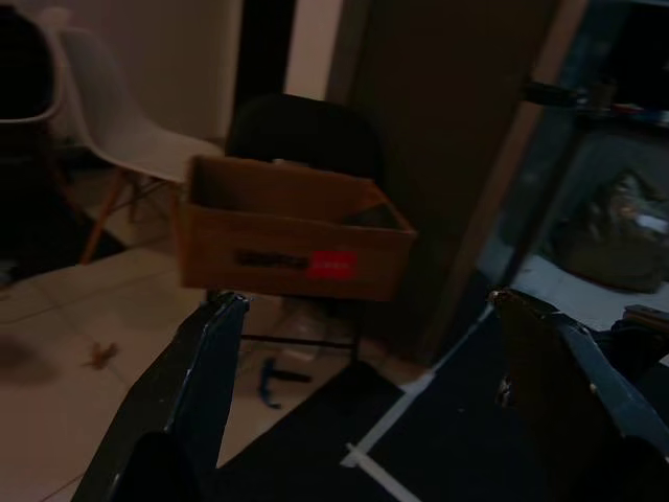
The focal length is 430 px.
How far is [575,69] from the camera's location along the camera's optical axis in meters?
1.064

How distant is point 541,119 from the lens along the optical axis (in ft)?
3.388

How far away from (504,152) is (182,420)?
112.5 centimetres

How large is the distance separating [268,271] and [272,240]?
74mm

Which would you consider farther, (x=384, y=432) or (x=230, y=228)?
(x=384, y=432)

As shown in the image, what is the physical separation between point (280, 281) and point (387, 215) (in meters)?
0.301

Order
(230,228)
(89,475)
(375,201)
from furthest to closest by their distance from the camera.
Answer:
1. (375,201)
2. (230,228)
3. (89,475)

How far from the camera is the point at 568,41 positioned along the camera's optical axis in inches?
36.99

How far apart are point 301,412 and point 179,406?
45.02 inches

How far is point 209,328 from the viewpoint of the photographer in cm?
8.5

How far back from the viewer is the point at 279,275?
900mm

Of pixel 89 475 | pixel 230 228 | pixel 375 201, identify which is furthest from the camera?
pixel 375 201

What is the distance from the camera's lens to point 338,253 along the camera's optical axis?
0.897 metres

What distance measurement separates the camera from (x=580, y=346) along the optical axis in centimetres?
7.8

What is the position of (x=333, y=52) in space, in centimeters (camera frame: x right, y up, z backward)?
(-1.1, 52.8, -114.1)

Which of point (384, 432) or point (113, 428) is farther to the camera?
point (384, 432)

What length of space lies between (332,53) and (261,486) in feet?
3.561

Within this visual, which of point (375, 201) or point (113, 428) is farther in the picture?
point (375, 201)

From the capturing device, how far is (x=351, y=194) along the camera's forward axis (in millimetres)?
1126

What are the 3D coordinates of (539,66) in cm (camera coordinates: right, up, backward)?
(47.1, 42.6, -98.4)

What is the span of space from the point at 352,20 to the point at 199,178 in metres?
0.590

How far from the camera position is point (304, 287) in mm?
925

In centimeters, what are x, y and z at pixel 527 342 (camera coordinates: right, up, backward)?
(4.1, -2.0, -9.2)
